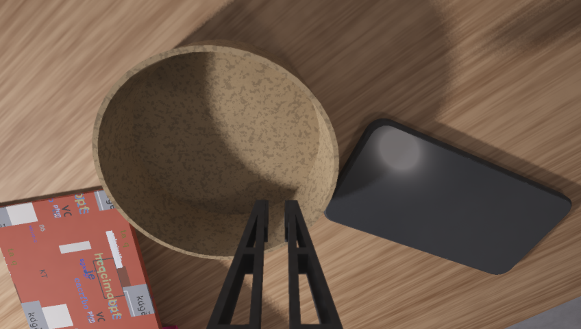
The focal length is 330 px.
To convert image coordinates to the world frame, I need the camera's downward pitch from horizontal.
61 deg

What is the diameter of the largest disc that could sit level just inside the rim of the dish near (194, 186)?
11.4 centimetres

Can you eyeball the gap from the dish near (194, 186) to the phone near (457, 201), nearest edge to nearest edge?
1.5 centimetres

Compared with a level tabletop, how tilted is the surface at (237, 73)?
0 deg

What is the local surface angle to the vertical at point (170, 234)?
5 deg

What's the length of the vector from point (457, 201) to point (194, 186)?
17.1 centimetres

